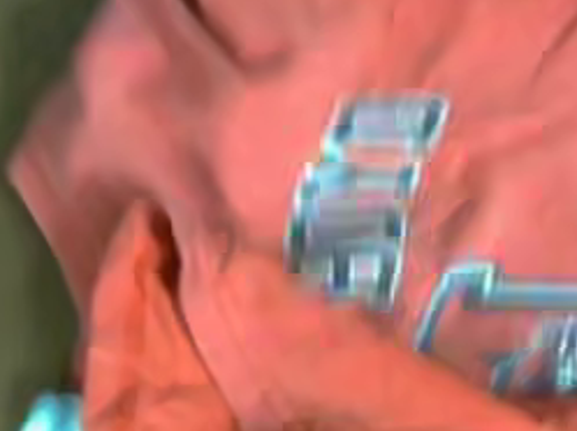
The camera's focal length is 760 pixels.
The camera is 0.278 meters above the tabletop.
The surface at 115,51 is 0.023 meters above the tabletop.
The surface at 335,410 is 0.016 meters above the tabletop.
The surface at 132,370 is 0.016 meters above the tabletop.
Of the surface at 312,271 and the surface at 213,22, the surface at 312,271 is lower.
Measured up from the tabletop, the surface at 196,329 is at 0.022 meters.
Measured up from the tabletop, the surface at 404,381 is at 0.019 meters.
